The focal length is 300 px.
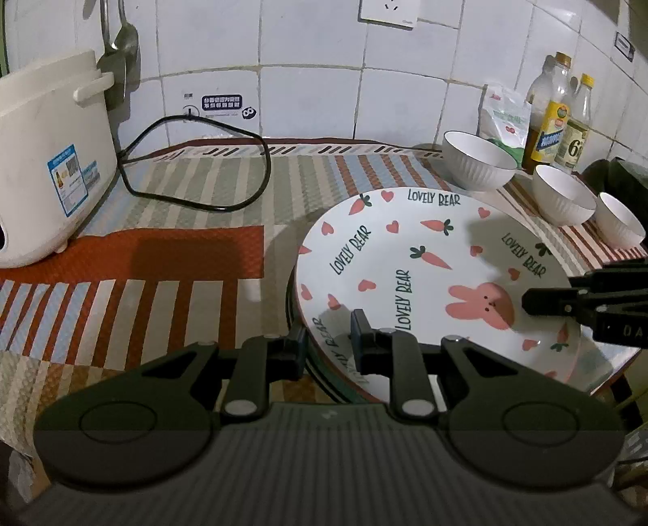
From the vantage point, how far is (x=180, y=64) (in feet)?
1.121

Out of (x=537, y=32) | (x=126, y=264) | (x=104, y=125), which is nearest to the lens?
(x=126, y=264)

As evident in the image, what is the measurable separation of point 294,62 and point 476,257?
14.06 inches

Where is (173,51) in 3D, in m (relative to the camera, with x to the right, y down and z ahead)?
(-0.221, -0.286, 0.324)

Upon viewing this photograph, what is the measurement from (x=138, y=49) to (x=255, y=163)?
267 millimetres

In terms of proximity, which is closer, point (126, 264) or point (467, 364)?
point (467, 364)

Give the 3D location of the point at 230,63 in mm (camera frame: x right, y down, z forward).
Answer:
(-138, -267, 360)

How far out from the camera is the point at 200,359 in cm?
7.9

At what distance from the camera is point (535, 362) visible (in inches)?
5.88

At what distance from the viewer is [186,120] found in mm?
405

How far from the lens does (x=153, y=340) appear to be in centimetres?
19.8

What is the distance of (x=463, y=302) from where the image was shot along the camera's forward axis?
0.192 meters

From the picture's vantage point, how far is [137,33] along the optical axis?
0.937 feet

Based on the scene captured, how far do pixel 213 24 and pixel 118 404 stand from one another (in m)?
0.449

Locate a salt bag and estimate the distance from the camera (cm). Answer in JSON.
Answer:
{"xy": [504, 117], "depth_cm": 44.3}

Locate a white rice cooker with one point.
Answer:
(49, 174)

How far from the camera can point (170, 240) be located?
0.915 feet

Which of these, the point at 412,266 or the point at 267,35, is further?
the point at 267,35

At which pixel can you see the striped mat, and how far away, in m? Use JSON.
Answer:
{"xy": [182, 243], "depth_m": 0.277}

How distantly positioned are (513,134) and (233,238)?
0.504 meters
